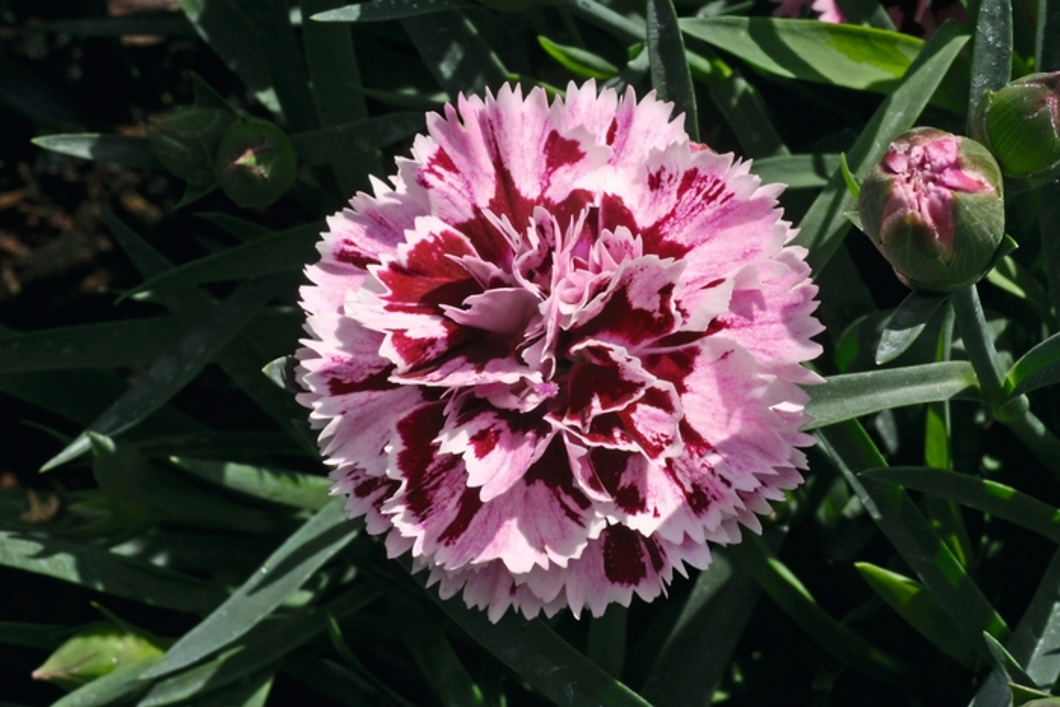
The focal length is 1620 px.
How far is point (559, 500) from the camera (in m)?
0.146
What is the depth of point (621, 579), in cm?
15.2
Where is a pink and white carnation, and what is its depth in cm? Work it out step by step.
Position in the image: (558, 350)
Edges: (471, 604), (648, 96)
Size in pixels = sqrt((648 - 471)^2 + (604 - 96)^2) = 538 px
Actual size: about 4.9 cm
Depth = focal length * actual size / size in pixels = 1620 * 4.9 / 538 = 14.8 cm
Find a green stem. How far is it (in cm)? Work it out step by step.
Position in the image: (980, 347)
Edges: (962, 289), (997, 415)
Size in pixels = sqrt((997 - 962)^2 + (415 - 289)^2) = 131 px
Actual size: about 1.3 cm
Depth = focal length * actual size / size in pixels = 1620 * 1.3 / 131 = 16.1 cm
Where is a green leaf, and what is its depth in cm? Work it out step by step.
Position in the image: (876, 141)
Edges: (809, 262), (954, 23)
Size in pixels = sqrt((954 - 809)^2 + (262 - 23)^2) = 280 px
Actual size: about 3.0 cm
Depth = focal length * actual size / size in pixels = 1620 * 3.0 / 280 = 17.4 cm
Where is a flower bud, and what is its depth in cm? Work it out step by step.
Position in the image: (935, 209)
Edges: (921, 127), (950, 291)
Size in pixels = sqrt((950 - 921)^2 + (291 - 127)^2) = 167 px
Actual size: about 1.4 cm
Depth = focal length * actual size / size in pixels = 1620 * 1.4 / 167 = 13.6 cm
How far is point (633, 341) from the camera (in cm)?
14.5
